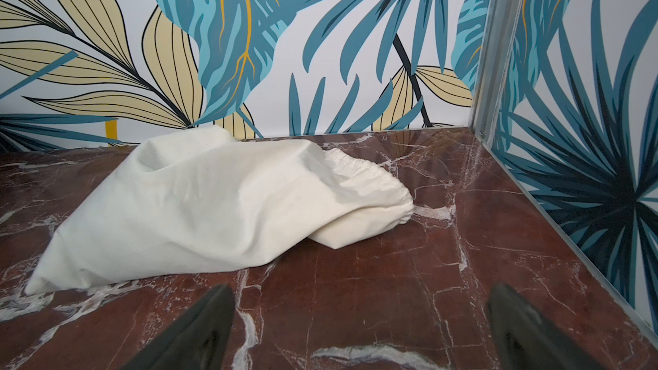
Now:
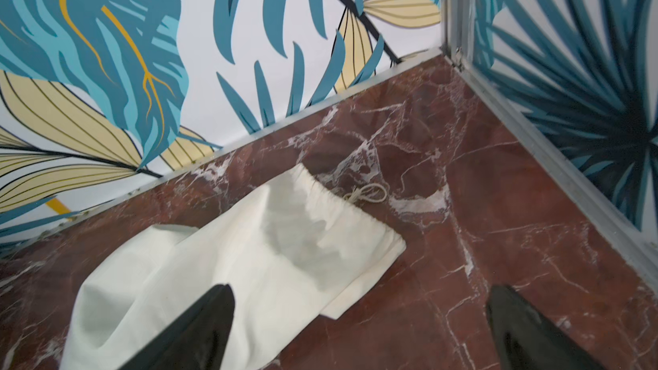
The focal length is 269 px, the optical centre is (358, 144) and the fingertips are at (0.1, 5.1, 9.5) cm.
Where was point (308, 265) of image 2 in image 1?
[330, 186]
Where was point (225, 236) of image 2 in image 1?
[267, 154]
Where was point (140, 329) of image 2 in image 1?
[181, 177]
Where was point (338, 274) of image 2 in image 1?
[354, 199]
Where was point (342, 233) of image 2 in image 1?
[363, 181]
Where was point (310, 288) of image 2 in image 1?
[328, 198]
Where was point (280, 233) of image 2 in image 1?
[312, 166]
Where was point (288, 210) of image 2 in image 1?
[319, 163]
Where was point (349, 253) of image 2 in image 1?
[365, 193]
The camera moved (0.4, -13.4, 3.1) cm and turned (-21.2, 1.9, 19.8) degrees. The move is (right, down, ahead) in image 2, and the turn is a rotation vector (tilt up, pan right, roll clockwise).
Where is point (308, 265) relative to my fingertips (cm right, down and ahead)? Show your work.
In image 1: (330, 186)
Lens distortion: small
Without the rotation = (330, 186) rotated by (21.2, -1.9, -19.8) degrees = (320, 96)
Parallax in y = 96 − 265 = -169 px
Pixels from centre = 96 − 144 = -48 px
Depth = (focal length × move down − pixels from centre × move ahead) / parallax = (269 × (-13.4) − (-48) × 3.1) / (-169) = (-3604.6 − (-148.8)) / (-169) = -3455.8 / (-169) = 20.4 cm
Right of the camera ≈ -3.8 cm
Down from the camera ≈ 8.5 cm
From the fingertips = (right, down, depth) − fingertips = (-3.8, 8.5, 20.4) − (0.1, 5.1, 9.5) = (-3.9, 3.4, 10.9) cm
Between the fingers? no
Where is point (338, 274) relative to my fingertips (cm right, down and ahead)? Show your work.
In image 1: (354, 199)
Lens distortion: small
Without the rotation = (354, 199) rotated by (21.2, -1.9, -19.8) degrees = (347, 100)
Parallax in y = 100 − 274 = -174 px
Pixels from centre = 100 − 144 = -44 px
Depth = (focal length × move down − pixels from centre × move ahead) / parallax = (269 × (-13.4) − (-44) × 3.1) / (-174) = (-3604.6 − (-136.4)) / (-174) = -3468.2 / (-174) = 19.9 cm
Right of the camera ≈ -1.5 cm
Down from the camera ≈ 9.0 cm
From the fingertips = (right, down, depth) − fingertips = (-1.5, 9.0, 19.9) − (0.1, 5.1, 9.5) = (-1.6, 3.9, 10.4) cm
Between the fingers? no
